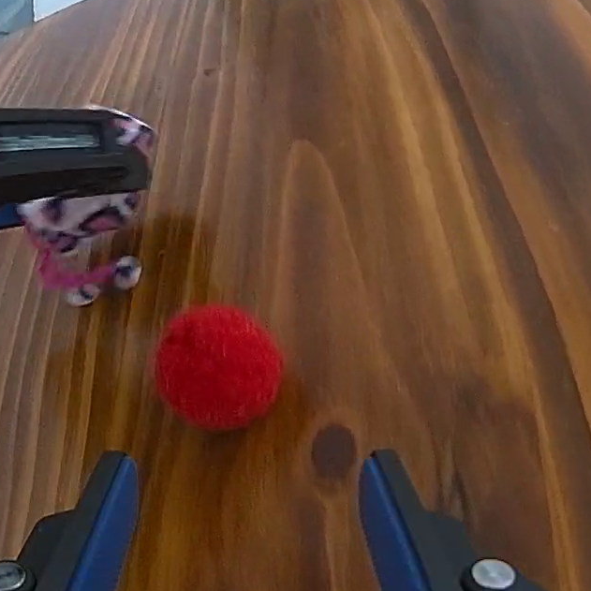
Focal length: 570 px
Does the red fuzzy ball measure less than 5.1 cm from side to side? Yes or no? Yes
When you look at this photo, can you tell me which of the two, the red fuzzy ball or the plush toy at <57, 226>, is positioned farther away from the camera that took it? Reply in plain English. The plush toy lies farther out.
